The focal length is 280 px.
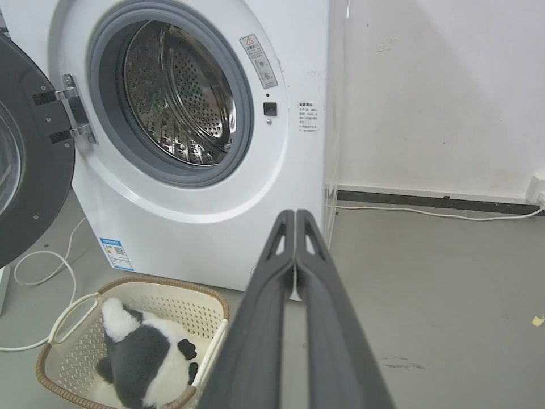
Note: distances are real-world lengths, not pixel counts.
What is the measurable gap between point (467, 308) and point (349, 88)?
0.707m

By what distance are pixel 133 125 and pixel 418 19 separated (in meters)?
0.797

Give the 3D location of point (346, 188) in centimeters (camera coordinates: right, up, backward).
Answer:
(28.7, 6.4, -107.1)

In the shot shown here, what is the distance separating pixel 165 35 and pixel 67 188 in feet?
1.308

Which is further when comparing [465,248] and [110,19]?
[465,248]

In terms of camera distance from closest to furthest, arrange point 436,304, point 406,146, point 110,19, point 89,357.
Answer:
point 110,19 < point 89,357 < point 436,304 < point 406,146

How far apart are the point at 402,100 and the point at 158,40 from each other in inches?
27.76

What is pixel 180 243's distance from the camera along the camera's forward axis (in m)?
0.682

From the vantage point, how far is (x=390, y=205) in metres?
1.050

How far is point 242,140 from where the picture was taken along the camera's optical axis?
1.677 ft

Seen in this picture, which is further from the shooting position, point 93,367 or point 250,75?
point 93,367

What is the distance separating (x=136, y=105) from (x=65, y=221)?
76.4 centimetres

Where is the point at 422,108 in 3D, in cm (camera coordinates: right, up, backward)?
(47.4, 30.5, -85.1)

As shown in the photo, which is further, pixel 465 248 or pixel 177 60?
pixel 465 248

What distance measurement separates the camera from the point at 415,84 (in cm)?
82.4

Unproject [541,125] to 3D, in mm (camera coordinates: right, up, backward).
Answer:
(811, 239, -770)

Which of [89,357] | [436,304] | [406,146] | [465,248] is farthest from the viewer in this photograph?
[406,146]

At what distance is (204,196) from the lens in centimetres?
60.8

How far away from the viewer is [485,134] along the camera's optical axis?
83.2 centimetres

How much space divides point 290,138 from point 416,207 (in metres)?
0.759

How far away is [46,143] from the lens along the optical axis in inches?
21.24

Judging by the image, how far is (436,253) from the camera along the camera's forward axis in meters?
0.812

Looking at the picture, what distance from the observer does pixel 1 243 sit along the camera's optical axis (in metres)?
0.518
